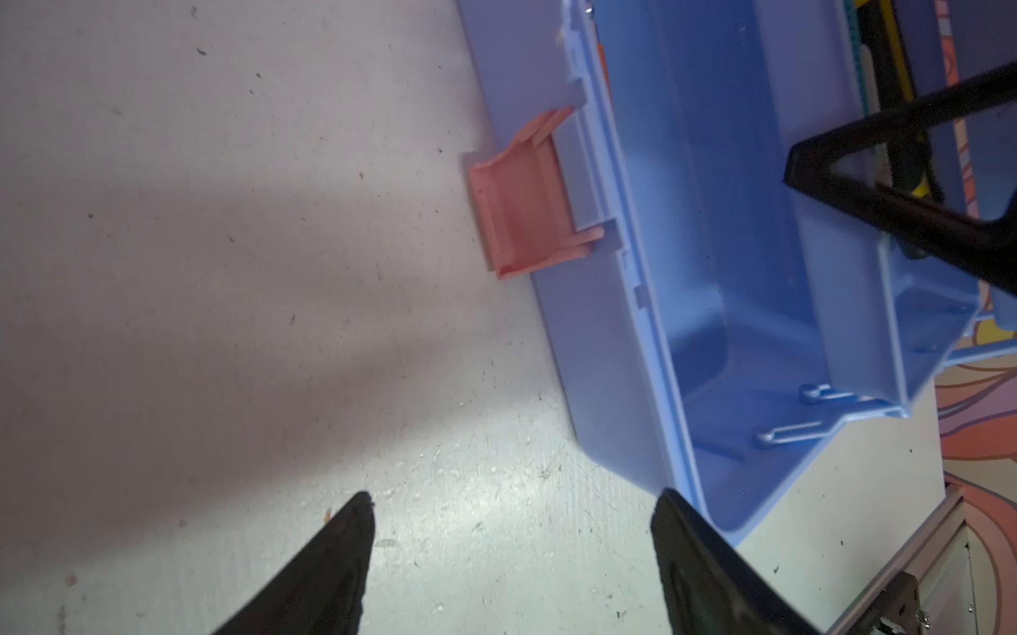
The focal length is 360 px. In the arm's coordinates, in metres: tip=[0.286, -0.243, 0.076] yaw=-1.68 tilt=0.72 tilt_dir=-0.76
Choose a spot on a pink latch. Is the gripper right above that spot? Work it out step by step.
Pink latch: at (523, 197)
Going straight down, the gripper lands at: (436, 451)
Error right in the picture ≈ 0.024 m
Error up in the picture ≈ 0.096 m
Picture right, in the arm's axes = (cos(yaw), sin(yaw)) = (cos(-1.68), sin(-1.68)) = (-0.109, -0.994)
Picture up, in the arm's axes = (-sin(yaw), cos(yaw)) = (0.994, -0.109)
Move = error right × picture right + error up × picture up = 0.024 × (-0.109, -0.994) + 0.096 × (0.994, -0.109) = (0.093, -0.034) m
Target = tip + move = (0.286, -0.243) + (0.093, -0.034) = (0.379, -0.277) m
Length of the move = √(0.093² + (-0.034)²) = 0.099 m
Lined up (within 0.02 m)? 0.099 ≥ 0.02, so no
